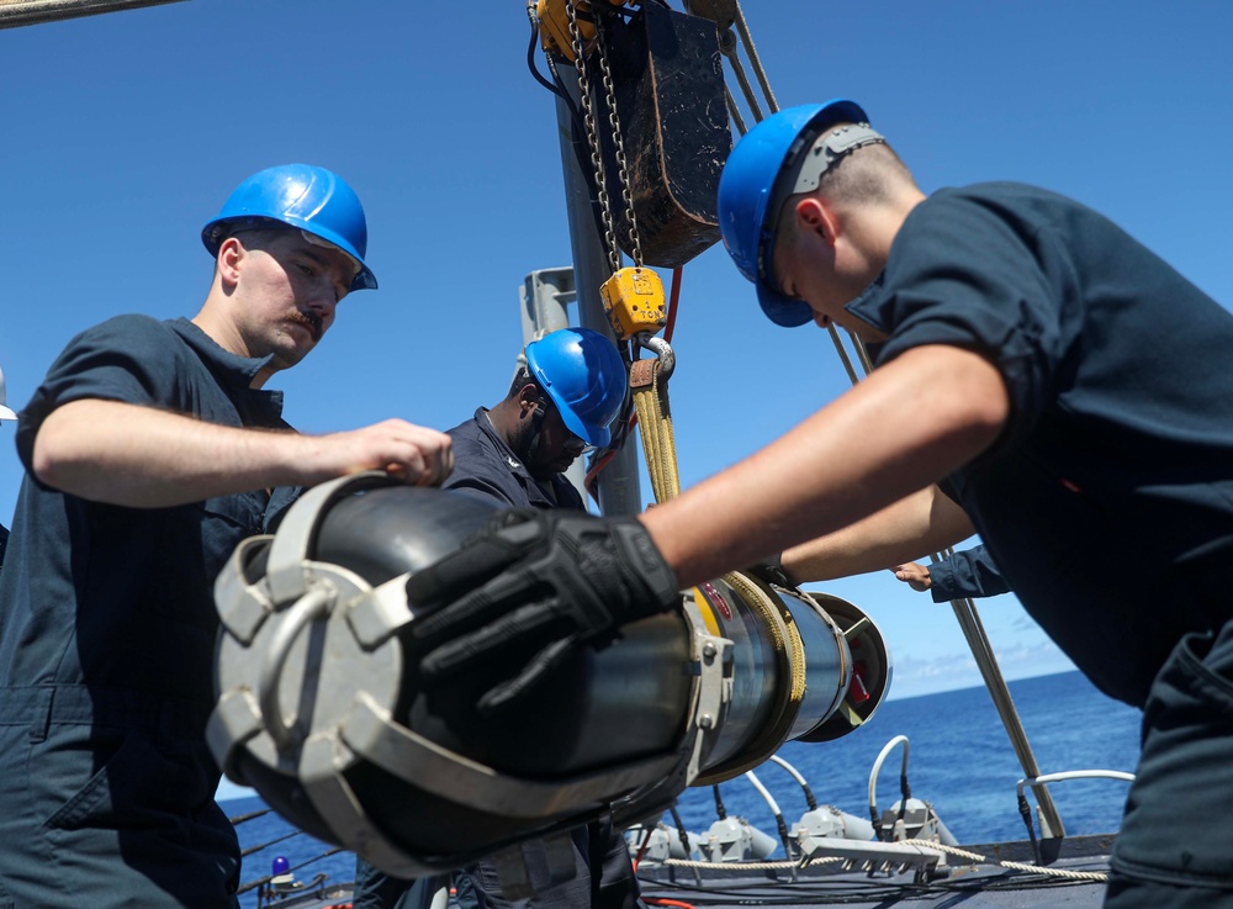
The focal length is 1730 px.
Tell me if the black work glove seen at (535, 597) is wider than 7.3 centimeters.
yes
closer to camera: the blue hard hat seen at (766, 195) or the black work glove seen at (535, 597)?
black work glove
